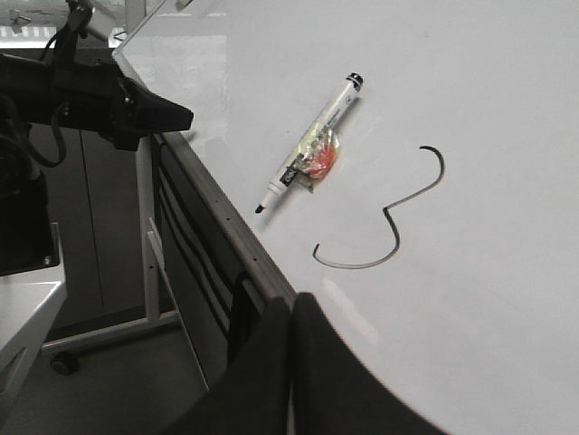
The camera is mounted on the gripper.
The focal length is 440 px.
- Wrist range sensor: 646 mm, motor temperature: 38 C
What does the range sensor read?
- The wrist range sensor reads 646 mm.
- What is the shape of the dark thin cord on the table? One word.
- Curvy
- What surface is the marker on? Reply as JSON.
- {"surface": "table", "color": "white"}
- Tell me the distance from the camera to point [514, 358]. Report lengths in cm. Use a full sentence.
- From where the picture was taken, point [514, 358] is about 21.4 cm away.
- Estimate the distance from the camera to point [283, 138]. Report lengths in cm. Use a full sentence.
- The distance from the camera to point [283, 138] is 41.2 cm.
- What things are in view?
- A marker, a small wrapped item, a dark curved wire or cord, a white tabletop, and part of a black robot gripper are in view.
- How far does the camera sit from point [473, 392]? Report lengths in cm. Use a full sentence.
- The distance between the lens and point [473, 392] is 21.7 cm.
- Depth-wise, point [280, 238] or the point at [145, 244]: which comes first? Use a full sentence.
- Of point [280, 238] and the point at [145, 244], the lower depth value goes to point [280, 238].
